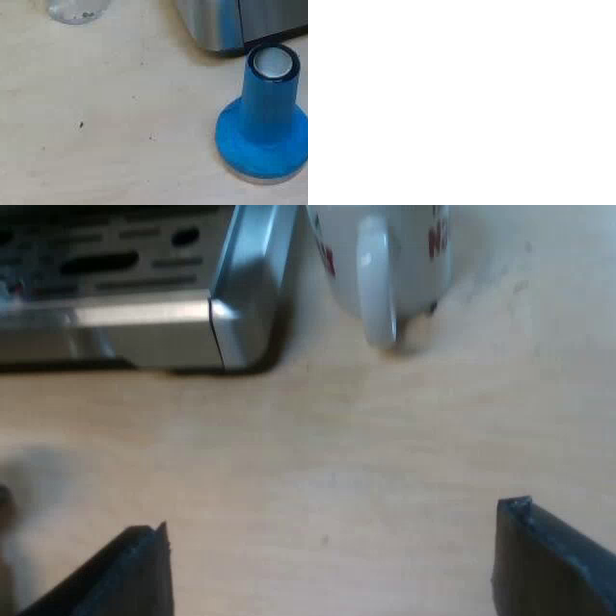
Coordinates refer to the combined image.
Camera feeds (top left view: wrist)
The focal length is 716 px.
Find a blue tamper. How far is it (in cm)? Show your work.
Pixel: (268, 122)
Endpoints: (222, 111), (302, 111)
Size in the image = 302 - 222 = 80 px
True size ≈ 4.2 cm
Depth = focal length × true size / size in the image = 716 × 4.2 / 80 = 37.6 cm
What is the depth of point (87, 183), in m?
0.375
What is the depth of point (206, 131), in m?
0.391
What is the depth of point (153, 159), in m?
0.381
